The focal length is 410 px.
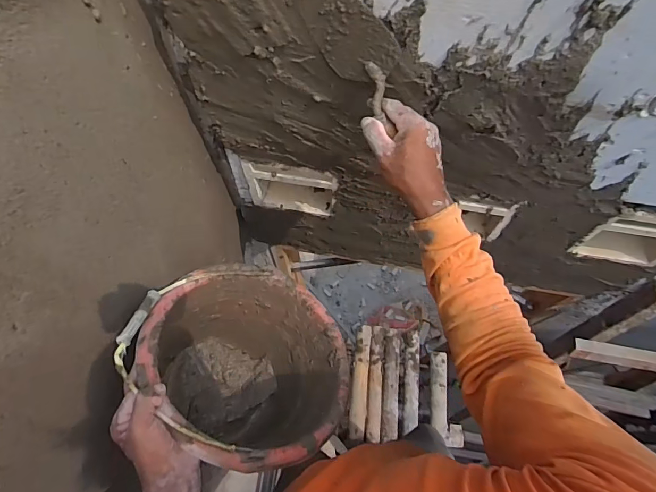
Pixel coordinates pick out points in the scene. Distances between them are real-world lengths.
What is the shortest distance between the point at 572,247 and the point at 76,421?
935 mm

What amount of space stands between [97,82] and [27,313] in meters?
0.255

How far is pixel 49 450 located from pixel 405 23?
23.85 inches

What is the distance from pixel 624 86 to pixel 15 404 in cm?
74.4

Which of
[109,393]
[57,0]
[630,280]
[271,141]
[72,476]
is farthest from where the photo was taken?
[630,280]

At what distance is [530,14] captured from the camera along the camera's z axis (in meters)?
0.430

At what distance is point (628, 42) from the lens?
445 mm

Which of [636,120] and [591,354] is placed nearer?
[636,120]

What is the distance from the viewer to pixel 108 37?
465 millimetres

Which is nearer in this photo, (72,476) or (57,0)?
(57,0)

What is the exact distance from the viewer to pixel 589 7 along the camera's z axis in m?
0.412

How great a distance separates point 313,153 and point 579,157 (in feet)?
1.366

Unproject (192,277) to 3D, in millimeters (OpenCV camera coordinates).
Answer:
(-190, 44, 575)

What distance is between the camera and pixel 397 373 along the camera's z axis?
155.8cm

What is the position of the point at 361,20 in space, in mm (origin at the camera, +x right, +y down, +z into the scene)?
(37, -248, 453)

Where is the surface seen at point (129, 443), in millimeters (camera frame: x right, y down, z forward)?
(-209, 209, 435)

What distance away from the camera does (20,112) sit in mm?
356

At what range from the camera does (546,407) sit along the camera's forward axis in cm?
36.1

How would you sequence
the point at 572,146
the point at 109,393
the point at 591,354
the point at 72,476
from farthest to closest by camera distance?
1. the point at 591,354
2. the point at 572,146
3. the point at 109,393
4. the point at 72,476

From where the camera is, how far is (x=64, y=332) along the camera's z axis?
0.446m

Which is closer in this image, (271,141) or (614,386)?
(271,141)

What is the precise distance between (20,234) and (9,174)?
54 mm

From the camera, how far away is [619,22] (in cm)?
42.5
